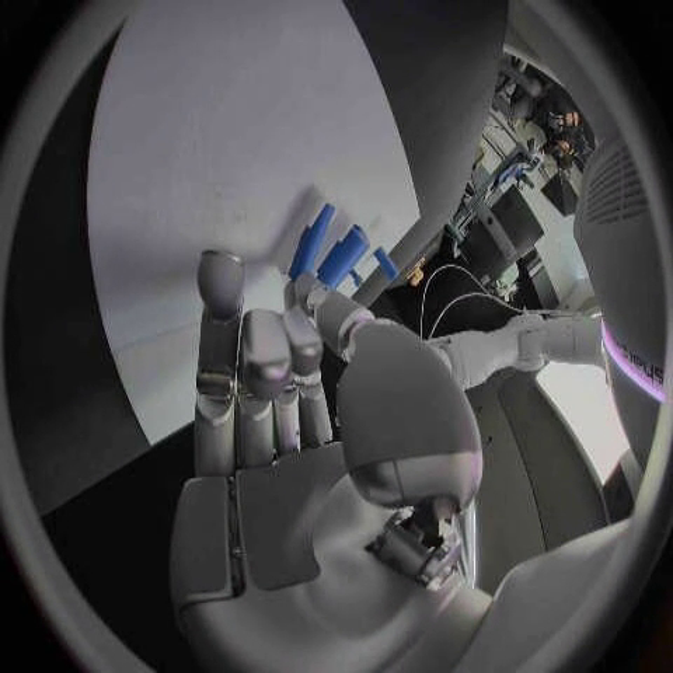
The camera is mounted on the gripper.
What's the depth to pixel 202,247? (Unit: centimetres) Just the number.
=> 8.7
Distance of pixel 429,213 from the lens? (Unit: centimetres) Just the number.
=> 33.5
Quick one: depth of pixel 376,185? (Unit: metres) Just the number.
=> 0.147
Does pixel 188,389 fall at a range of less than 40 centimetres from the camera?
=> yes
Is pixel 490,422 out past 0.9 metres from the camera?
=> yes
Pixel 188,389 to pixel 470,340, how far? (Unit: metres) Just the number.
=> 0.539
